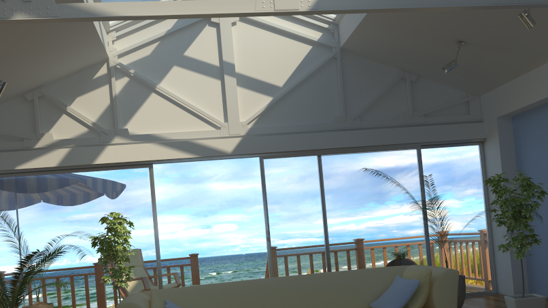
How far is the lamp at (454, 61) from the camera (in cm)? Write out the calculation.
Opposite edges: (463, 40), (445, 73)
Actual span ≈ 39.4 cm
Span in pixels = √((463 − 445)² + (73 − 40)²) = 38 px
Focal length ≈ 600 px
Depth = focal length × actual span ÷ span in pixels = 600 × 39.4 ÷ 38 = 622.1 cm
